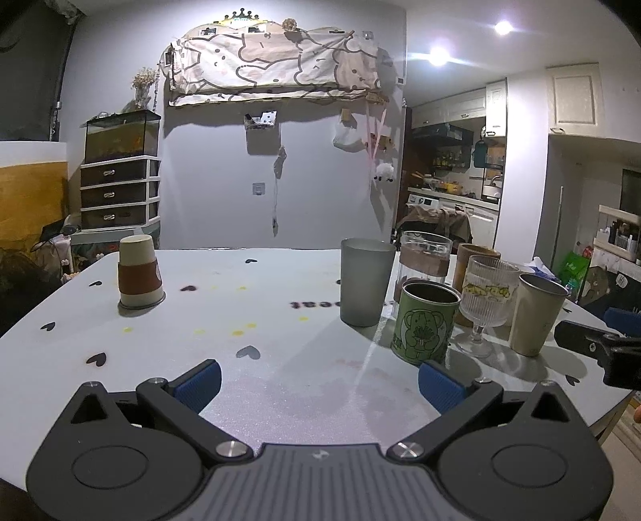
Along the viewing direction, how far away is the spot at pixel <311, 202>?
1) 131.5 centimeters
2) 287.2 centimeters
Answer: 1)
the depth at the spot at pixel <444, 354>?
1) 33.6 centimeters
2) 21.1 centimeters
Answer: 1)
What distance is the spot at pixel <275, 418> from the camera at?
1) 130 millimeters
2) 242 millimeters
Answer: 2)
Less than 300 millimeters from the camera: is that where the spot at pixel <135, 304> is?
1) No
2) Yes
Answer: 1)
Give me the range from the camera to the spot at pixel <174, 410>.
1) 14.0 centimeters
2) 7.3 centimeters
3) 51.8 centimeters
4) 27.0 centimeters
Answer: 2)
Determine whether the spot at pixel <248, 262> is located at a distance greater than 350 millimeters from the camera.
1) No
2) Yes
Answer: 2)
